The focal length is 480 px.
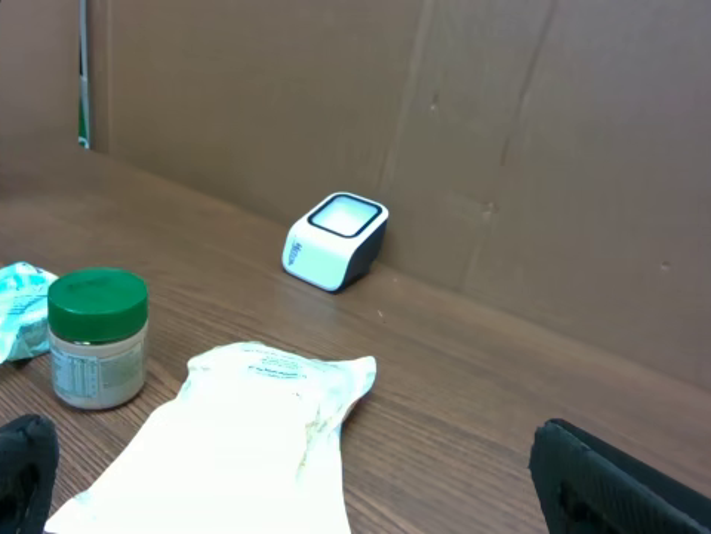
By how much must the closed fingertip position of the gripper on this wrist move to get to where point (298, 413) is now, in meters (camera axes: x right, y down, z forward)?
(-0.030, 0.066, 0.234)

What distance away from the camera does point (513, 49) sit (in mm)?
553

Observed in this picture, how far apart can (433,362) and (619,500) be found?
416 millimetres

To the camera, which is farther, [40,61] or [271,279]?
[40,61]

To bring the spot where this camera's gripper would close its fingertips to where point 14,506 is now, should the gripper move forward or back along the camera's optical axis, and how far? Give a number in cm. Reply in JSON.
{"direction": "back", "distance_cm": 2.0}

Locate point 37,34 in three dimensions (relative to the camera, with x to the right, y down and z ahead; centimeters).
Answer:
(-64.0, -46.9, 89.8)

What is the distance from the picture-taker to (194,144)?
32.96 inches

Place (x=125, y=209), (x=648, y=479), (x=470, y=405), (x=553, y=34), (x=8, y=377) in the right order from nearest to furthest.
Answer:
1. (x=648, y=479)
2. (x=8, y=377)
3. (x=470, y=405)
4. (x=553, y=34)
5. (x=125, y=209)

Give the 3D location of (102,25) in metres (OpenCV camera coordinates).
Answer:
(-0.500, -0.478, 0.897)

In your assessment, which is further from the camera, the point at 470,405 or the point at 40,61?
the point at 40,61

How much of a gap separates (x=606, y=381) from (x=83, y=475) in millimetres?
492

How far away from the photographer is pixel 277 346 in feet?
1.48

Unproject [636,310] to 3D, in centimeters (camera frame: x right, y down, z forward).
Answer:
(30.9, 4.9, 56.5)

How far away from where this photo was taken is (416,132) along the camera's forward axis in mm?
628

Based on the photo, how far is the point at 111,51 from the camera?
2.961 feet

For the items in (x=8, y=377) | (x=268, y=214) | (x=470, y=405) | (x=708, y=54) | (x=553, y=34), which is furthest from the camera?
(x=268, y=214)

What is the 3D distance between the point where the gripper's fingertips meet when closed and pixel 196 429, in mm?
245

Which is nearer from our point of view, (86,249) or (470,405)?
(470,405)

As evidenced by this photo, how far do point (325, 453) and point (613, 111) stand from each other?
1.498 feet

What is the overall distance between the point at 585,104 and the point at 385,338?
0.33m

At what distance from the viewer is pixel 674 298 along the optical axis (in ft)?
1.79

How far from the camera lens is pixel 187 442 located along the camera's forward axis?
0.30 meters

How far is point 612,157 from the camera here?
1.762 ft

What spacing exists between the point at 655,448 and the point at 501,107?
377mm

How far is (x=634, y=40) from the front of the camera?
1.648ft

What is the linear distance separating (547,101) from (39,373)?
564mm

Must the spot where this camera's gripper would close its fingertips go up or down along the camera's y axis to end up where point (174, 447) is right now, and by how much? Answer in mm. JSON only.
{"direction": "down", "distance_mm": 79}
